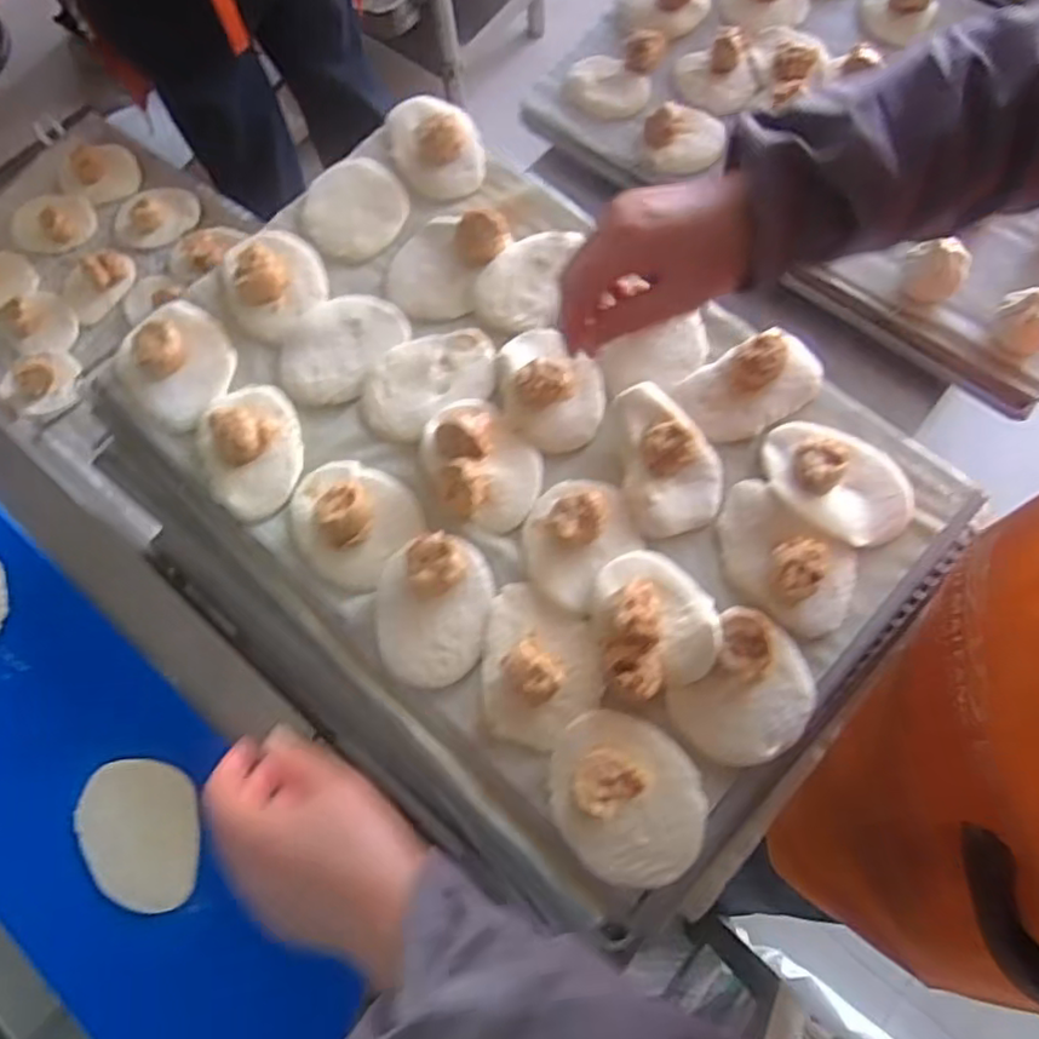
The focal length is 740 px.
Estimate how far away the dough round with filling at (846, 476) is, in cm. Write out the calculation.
Edges: (763, 441), (910, 522)
True size ≈ 12.2 cm
Apparent size = √((910 − 763)² + (522 − 441)²) = 168 px
Distance from the camera = focal length × true size / apparent size = 740 × 12.2 / 168 = 53.7 cm
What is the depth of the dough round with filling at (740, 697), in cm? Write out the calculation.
Edges: (787, 634), (701, 755)
True size ≈ 9.9 cm
Apparent size = √((787 − 701)² + (755 − 634)²) = 148 px
Distance from the camera = focal length × true size / apparent size = 740 × 9.9 / 148 = 49.5 cm
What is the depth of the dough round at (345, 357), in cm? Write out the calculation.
Edges: (384, 300), (293, 402)
True size ≈ 11.2 cm
Apparent size = √((384 − 293)² + (402 − 300)²) = 137 px
Distance from the camera = focal length × true size / apparent size = 740 × 11.2 / 137 = 60.5 cm
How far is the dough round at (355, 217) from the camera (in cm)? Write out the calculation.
Edges: (313, 245), (396, 177)
True size ≈ 9.5 cm
Apparent size = √((396 − 313)² + (245 − 177)²) = 107 px
Distance from the camera = focal length × true size / apparent size = 740 × 9.5 / 107 = 65.7 cm
